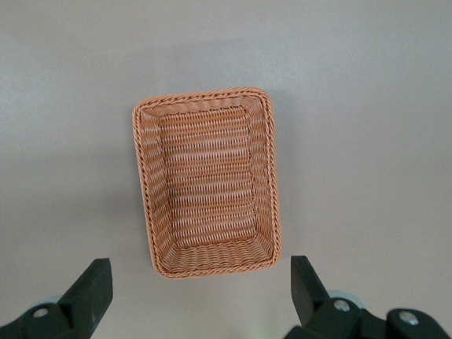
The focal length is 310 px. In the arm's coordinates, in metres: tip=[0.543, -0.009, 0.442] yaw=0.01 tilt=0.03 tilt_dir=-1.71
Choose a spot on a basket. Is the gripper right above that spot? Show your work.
Basket: pixel (205, 144)
Spot straight below the gripper: (215, 149)
Offset right in the picture: about -0.020 m
Offset up in the picture: about 0.011 m
Picture right, in the arm's axes = (cos(yaw), sin(yaw)) = (cos(0.01), sin(0.01)) = (1.000, 0.010)
Picture up, in the arm's axes = (-sin(yaw), cos(yaw)) = (-0.010, 1.000)
Move = offset right * picture right + offset up * picture up = -0.020 * (1.000, 0.010) + 0.011 * (-0.010, 1.000) = (-0.020, 0.011) m
New position = tip + move = (0.543, -0.009) + (-0.020, 0.011) = (0.523, 0.002) m
Distance to move = sqrt((-0.020)^2 + 0.011^2) = 0.023 m
Lined up (within 0.02 m)? 0.023 >= 0.02, so no
